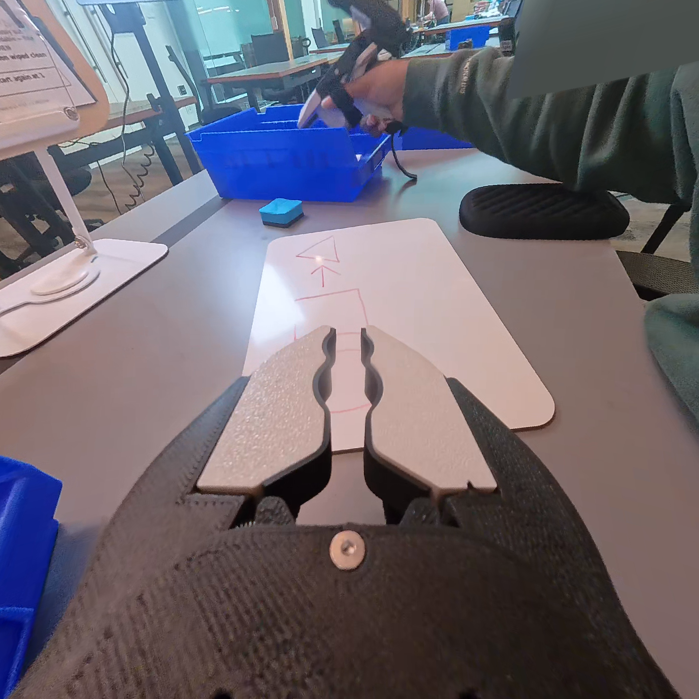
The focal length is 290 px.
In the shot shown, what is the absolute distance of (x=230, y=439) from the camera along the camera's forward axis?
2.91 inches

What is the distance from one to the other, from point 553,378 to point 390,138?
51.6cm

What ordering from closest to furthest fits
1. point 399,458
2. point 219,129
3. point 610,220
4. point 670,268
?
point 399,458 → point 610,220 → point 670,268 → point 219,129

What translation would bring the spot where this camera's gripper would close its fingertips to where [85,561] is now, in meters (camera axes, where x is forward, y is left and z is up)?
(0.022, 0.149, -0.129)

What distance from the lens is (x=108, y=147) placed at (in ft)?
4.833

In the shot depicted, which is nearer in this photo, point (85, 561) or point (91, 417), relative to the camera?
point (85, 561)

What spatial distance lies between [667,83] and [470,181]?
0.827ft

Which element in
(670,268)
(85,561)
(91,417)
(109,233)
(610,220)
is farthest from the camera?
(109,233)

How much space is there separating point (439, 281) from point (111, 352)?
1.108 feet

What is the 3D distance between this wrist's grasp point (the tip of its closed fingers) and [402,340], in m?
0.124

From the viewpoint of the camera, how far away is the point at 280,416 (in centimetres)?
8.1

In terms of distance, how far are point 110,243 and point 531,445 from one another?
1.949ft

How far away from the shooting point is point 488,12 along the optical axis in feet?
11.433

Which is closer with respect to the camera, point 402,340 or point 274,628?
point 274,628

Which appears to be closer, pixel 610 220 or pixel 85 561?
pixel 85 561

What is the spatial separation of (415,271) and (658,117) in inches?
9.92

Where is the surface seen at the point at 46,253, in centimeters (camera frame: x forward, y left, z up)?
(156.9, 162.0, 51.5)

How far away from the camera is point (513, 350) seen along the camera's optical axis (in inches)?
9.42

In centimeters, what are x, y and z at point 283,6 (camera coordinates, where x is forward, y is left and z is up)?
(398.2, 89.7, 465.4)

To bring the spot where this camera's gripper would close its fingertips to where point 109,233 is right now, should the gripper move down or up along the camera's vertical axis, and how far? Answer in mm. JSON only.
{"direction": "up", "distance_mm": 186}

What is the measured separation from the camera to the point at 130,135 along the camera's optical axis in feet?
5.115

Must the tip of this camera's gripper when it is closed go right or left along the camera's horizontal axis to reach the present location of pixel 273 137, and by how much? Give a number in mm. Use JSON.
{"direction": "left", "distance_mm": 112}

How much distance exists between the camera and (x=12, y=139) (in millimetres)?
274

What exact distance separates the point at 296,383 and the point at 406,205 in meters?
0.441

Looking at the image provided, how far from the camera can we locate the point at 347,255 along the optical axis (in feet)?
1.199

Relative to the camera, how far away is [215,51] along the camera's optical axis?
4.785 meters

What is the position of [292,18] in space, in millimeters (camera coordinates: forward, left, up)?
(4465, 873, 5047)
